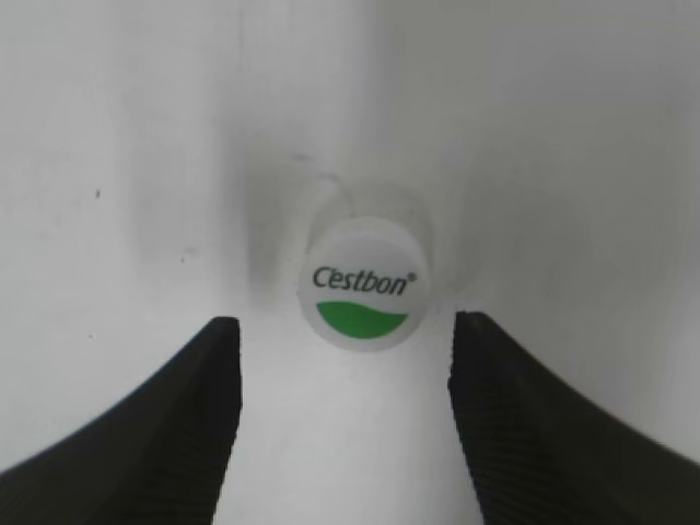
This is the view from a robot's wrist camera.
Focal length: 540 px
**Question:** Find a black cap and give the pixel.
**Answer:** not in this picture

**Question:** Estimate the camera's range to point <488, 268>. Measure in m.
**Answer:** 0.11

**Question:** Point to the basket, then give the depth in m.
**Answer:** not visible

